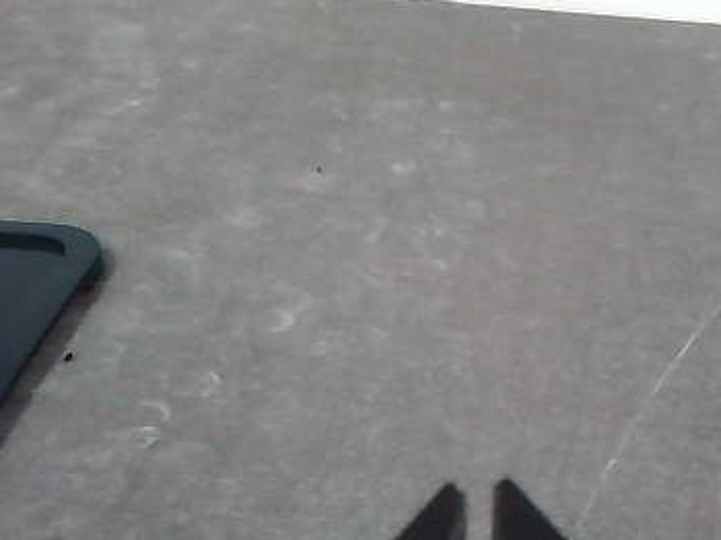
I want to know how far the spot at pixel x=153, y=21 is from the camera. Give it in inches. 24.8 inches or so.
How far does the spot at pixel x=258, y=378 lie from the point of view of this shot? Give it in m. Close to 0.326 metres.
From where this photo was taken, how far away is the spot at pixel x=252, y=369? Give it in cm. 32.9 centimetres, roughly.
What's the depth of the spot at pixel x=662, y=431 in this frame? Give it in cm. It's about 30.2 centimetres away.
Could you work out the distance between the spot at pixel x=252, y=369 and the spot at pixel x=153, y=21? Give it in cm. I get 37.2 centimetres.
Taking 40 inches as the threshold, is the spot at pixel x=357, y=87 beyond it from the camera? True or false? false
